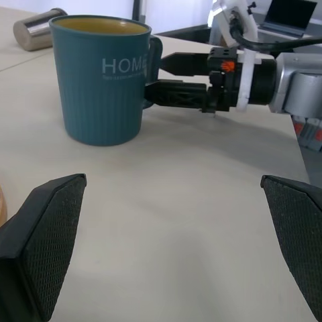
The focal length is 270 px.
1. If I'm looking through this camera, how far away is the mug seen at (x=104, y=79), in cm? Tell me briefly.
From the lens, the mug seen at (x=104, y=79) is about 19.8 centimetres away.
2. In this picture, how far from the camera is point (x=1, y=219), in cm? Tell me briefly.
In this image, the depth of point (x=1, y=219) is roughly 15.4 centimetres.
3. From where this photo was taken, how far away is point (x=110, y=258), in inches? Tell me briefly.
Point (x=110, y=258) has a depth from the camera of 5.8 inches.
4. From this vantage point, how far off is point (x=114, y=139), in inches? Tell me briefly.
Measured from the camera, point (x=114, y=139) is 9.2 inches away.
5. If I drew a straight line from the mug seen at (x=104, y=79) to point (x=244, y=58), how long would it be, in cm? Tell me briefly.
The 3D distance between the mug seen at (x=104, y=79) and point (x=244, y=58) comes to 13.1 centimetres.
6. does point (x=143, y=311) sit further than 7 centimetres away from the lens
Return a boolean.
True
